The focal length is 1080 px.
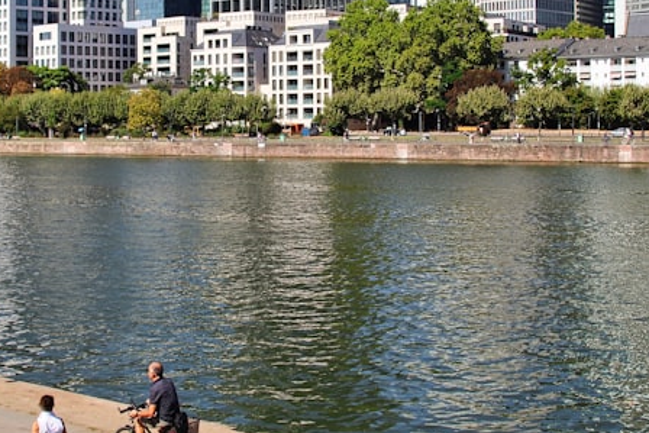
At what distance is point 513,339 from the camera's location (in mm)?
33848

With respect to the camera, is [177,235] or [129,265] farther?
[177,235]

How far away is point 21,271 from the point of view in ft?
157

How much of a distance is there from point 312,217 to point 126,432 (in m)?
54.1

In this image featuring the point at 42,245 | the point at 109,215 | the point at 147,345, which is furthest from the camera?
the point at 109,215

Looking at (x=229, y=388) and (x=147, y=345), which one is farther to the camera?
(x=147, y=345)

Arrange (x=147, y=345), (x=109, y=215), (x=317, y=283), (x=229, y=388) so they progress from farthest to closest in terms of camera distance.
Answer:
(x=109, y=215) > (x=317, y=283) > (x=147, y=345) > (x=229, y=388)

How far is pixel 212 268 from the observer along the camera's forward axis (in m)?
48.5

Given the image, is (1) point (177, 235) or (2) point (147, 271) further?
(1) point (177, 235)

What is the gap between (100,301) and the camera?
39.9 meters

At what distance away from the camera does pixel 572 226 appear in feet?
213

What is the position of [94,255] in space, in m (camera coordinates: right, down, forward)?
(-11.28, 1.92, 52.98)

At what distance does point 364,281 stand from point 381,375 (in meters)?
16.0

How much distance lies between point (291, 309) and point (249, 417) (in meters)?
14.1

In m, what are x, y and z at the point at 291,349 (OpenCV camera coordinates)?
(-0.98, 3.87, 32.14)

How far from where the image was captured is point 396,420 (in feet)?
81.4

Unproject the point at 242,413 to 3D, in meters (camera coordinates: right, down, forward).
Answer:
(-1.89, 4.47, 25.17)

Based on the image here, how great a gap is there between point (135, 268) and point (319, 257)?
9191 mm

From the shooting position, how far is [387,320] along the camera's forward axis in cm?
3664

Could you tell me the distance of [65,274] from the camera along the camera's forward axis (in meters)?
46.8

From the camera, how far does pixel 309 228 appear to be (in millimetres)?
65226

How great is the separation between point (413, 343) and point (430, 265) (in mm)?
16590

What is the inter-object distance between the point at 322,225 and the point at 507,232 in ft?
37.6
